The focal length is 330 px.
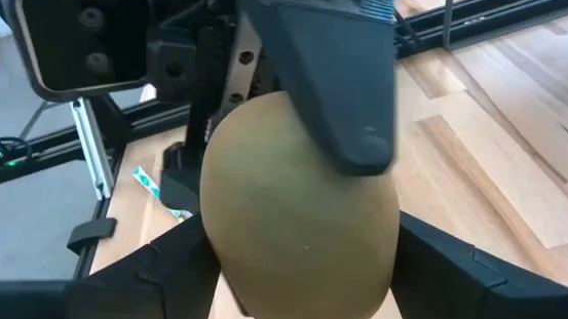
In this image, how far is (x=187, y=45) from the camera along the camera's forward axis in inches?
4.95

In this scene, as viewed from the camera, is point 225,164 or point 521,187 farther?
point 521,187

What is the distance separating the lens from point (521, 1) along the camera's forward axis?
46.9 cm

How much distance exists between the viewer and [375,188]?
0.225ft

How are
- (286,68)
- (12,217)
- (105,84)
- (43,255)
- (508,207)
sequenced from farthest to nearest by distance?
(12,217), (43,255), (508,207), (105,84), (286,68)

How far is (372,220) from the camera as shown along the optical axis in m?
0.069

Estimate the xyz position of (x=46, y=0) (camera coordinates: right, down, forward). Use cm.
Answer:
(-7.4, -5.0, 10.1)

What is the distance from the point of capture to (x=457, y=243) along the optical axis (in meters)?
0.077

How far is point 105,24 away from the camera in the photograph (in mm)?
115

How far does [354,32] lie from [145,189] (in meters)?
0.415

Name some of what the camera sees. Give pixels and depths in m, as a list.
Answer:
- fruit [299,220]: 0.066 m

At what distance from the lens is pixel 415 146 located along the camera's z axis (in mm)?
364

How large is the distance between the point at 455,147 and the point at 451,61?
0.160 metres

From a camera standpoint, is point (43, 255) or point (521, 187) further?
point (43, 255)

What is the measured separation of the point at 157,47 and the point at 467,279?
0.121 metres

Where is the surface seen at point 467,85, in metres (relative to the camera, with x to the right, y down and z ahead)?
(0.223, -0.090, 0.407)

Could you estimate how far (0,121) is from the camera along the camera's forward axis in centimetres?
262.6

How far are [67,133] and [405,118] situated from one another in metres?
0.523
